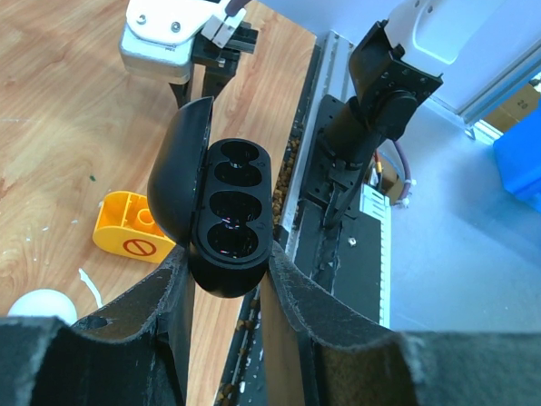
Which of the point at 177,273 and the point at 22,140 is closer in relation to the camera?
the point at 177,273

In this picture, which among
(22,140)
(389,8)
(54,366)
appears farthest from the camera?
(389,8)

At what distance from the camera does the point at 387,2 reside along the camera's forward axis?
65.5 centimetres

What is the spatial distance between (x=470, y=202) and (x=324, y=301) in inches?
22.43

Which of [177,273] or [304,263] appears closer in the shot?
[177,273]

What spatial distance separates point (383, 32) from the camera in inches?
15.42

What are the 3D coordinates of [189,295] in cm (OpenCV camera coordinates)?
(-2.3, 2.6, 10.9)

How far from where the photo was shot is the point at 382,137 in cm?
44.2

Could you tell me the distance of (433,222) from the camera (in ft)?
1.69

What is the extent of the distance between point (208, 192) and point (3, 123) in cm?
27.3

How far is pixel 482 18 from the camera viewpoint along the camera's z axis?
1.116ft

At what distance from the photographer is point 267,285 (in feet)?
0.37

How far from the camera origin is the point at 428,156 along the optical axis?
61.0cm

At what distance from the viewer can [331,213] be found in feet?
1.38

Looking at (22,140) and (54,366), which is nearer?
(54,366)

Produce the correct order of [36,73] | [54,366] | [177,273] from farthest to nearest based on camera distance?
[36,73], [177,273], [54,366]

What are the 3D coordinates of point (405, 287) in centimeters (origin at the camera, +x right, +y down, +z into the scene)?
(13.8, 8.8, 42.1)

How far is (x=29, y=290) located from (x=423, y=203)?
460 millimetres

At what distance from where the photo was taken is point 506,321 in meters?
0.47

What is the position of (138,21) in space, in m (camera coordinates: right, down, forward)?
(-0.075, -0.103, 0.214)

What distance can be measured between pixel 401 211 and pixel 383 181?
0.04 m

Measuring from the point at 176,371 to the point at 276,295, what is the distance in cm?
3.0

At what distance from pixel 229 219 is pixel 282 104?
0.40m
